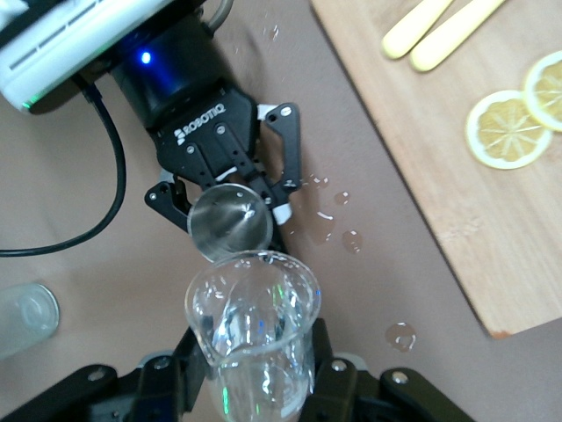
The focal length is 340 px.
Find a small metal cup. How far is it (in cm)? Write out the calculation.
Position in the image: (229, 219)
Endpoints: (188, 230), (268, 210)
Size in pixels = sqrt((268 - 188)**2 + (230 - 210)**2) = 82 px
Physical size ~ 4.9 cm
Distance from the camera = focal length * physical size / size in pixels = 340 * 4.9 / 82 = 20.3 cm
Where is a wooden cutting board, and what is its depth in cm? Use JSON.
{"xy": [494, 220], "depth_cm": 26.5}
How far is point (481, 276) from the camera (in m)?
0.271
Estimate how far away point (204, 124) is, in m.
0.219
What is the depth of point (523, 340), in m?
0.281
